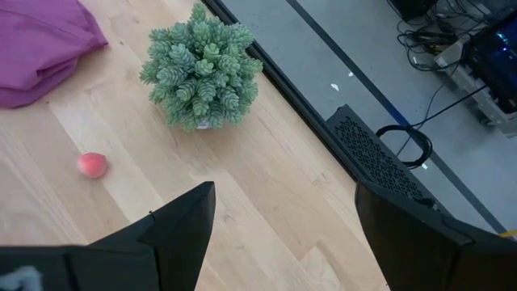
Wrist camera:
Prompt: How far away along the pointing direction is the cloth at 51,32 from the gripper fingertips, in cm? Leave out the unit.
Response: 30.2

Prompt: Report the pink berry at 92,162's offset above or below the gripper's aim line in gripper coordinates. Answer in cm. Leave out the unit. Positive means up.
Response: -7.9

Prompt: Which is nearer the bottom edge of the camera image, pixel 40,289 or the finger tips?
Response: Pixel 40,289.

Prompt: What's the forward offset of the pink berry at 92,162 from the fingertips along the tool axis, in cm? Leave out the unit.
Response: 20.7

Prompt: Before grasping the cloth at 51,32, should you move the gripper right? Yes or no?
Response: No.

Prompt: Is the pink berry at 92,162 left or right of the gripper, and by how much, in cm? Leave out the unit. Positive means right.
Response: -22.5

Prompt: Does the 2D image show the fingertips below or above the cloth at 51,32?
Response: Below.

